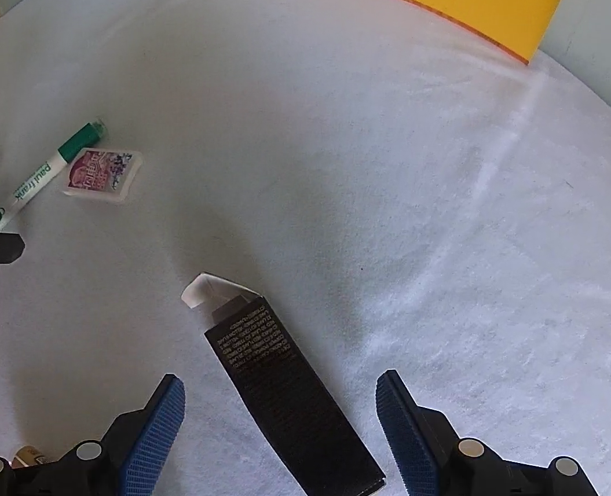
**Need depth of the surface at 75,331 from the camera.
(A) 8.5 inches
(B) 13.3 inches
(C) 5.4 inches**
C

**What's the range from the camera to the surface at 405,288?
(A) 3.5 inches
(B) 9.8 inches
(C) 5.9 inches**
C

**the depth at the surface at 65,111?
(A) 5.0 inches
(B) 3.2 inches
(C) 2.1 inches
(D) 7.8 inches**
D

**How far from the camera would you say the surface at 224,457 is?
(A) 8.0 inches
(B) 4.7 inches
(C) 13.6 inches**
B

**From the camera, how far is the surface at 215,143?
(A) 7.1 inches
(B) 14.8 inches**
A

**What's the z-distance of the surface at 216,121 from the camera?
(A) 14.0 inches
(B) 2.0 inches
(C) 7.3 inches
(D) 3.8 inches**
C

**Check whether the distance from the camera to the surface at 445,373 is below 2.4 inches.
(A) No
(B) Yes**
A

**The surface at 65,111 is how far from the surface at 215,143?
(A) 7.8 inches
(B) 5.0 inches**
B

